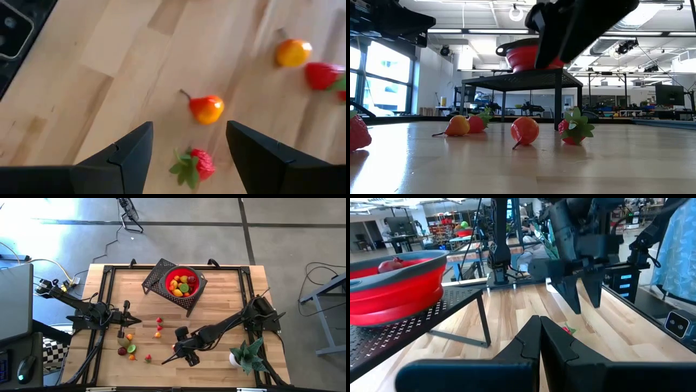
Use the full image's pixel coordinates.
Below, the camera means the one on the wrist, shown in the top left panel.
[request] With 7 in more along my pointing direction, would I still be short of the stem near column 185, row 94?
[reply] nope
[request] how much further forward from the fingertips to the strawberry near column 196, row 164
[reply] 3.6 cm
